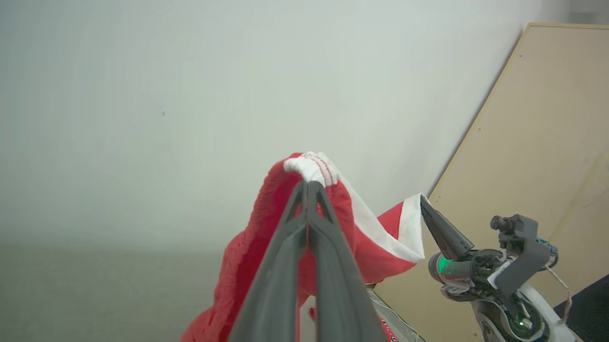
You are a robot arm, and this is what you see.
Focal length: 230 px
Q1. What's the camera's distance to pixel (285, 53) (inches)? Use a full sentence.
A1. The range from the camera to pixel (285, 53) is 22.7 inches.

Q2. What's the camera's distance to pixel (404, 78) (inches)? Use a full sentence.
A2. The range from the camera to pixel (404, 78) is 30.3 inches.

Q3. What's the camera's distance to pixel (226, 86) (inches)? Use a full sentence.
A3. The range from the camera to pixel (226, 86) is 20.9 inches.

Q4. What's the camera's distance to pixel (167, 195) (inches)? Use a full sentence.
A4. The range from the camera to pixel (167, 195) is 21.4 inches.

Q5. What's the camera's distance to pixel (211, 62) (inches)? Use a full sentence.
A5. The range from the camera to pixel (211, 62) is 19.6 inches.

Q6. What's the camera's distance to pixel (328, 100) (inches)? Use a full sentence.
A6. The range from the camera to pixel (328, 100) is 27.2 inches.

